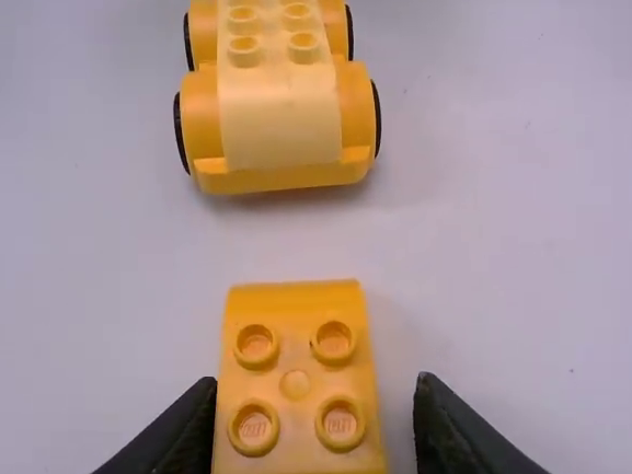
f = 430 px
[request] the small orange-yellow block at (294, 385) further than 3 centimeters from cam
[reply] Yes
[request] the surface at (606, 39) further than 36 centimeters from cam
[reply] No
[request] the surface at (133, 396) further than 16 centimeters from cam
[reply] No
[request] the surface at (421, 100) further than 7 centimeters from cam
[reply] Yes
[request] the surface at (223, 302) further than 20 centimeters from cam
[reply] No
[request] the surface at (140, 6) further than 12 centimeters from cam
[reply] Yes
